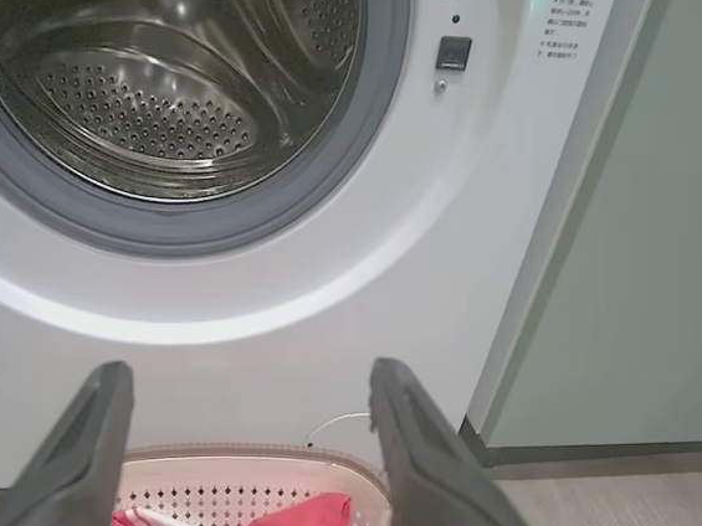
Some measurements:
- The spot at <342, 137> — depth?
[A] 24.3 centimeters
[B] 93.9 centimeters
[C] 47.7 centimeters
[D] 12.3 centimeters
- C
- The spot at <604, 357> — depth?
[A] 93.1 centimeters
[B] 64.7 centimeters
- B
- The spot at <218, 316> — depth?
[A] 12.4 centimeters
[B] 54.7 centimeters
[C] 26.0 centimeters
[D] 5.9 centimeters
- B
